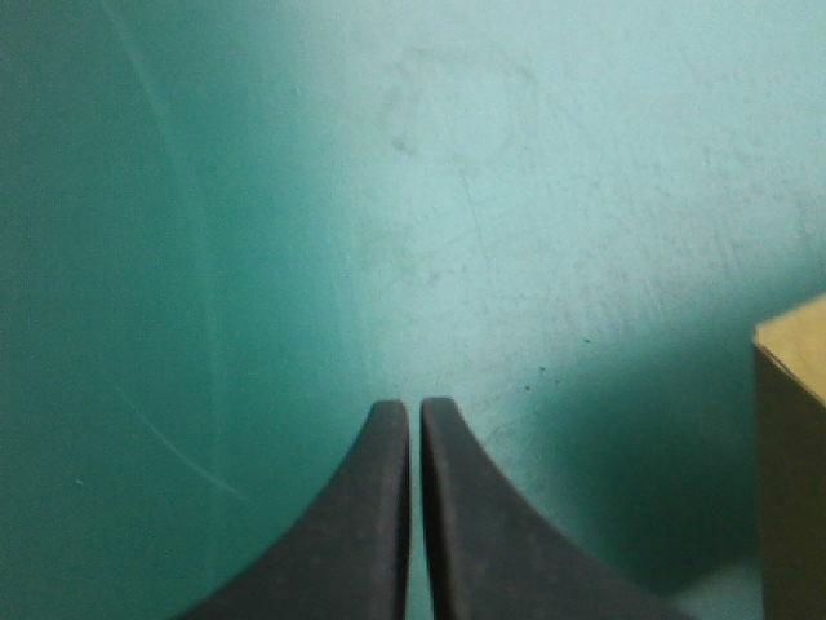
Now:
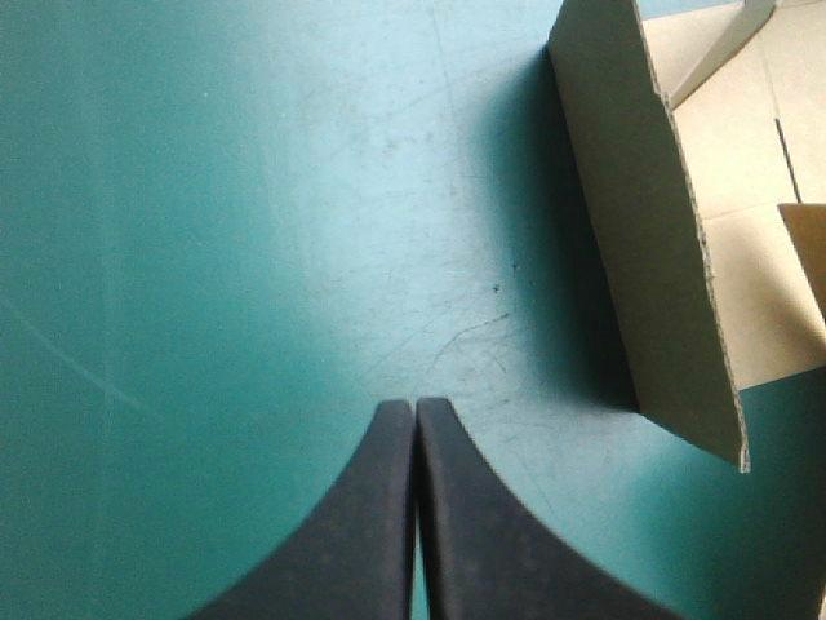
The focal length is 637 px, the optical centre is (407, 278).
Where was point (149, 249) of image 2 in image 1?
[245, 367]
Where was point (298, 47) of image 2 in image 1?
[358, 202]
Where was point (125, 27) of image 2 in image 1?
[229, 197]
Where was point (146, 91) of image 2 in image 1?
[244, 244]
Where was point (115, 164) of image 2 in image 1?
[221, 301]
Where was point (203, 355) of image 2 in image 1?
[287, 452]
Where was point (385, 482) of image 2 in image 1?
on the gripper
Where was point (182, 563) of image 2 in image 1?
out of view
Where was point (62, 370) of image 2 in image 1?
[179, 466]
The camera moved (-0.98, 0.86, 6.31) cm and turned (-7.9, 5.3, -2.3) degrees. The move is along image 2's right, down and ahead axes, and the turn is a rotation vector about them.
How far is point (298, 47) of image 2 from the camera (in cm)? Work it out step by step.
In image 1: (358, 202)
Lens distortion: small
Corrected for the turn = (358, 202) rotated by (7.9, -5.3, 2.3) degrees = (301, 106)
Disparity in y = 106 - 47 = 59 px
Pixels from centre = 106 - 278 = -172 px
Depth = (focal length * move down - pixels from centre * move ahead) / disparity = (637 * 0.86 - (-172) * 6.31) / 59 = (547.82 - (-1085.32)) / 59 = 1633.14 / 59 = 27.7 cm
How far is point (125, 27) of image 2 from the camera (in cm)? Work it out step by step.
In image 1: (229, 197)
Lens distortion: small
Corrected for the turn = (229, 197) rotated by (7.9, -5.3, 2.3) degrees = (163, 93)
Disparity in y = 93 - 27 = 66 px
Pixels from centre = 93 - 278 = -185 px
Depth = (focal length * move down - pixels from centre * move ahead) / disparity = (637 * 0.86 - (-185) * 6.31) / 66 = (547.82 - (-1167.35)) / 66 = 1715.17 / 66 = 26.0 cm
